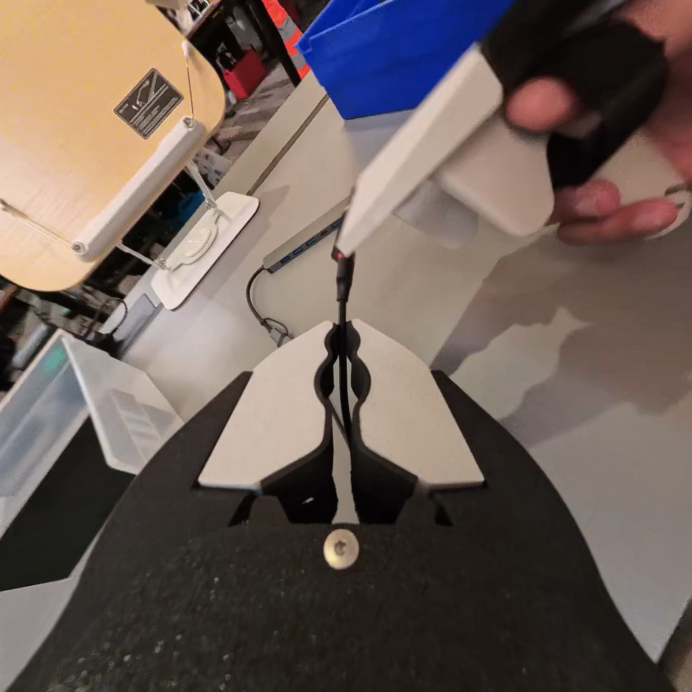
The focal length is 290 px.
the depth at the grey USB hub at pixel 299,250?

approx. 34.3 centimetres

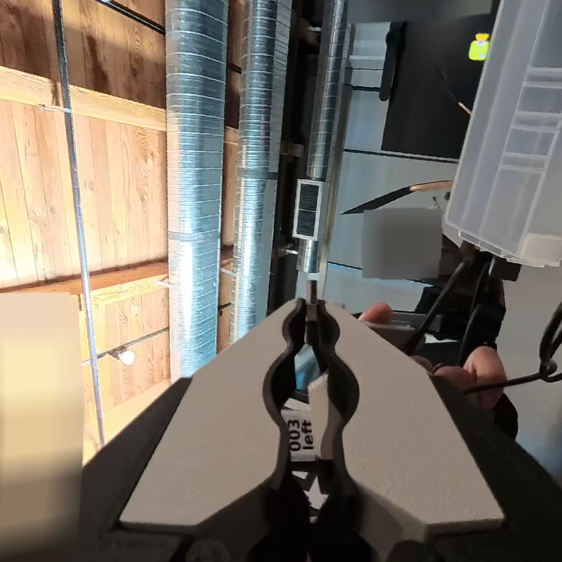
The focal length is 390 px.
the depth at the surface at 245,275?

approx. 401.3 centimetres

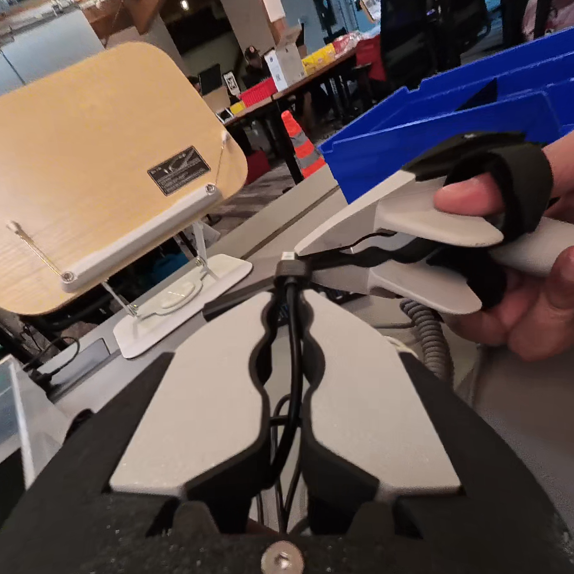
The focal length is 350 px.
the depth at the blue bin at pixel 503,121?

approx. 32.3 centimetres

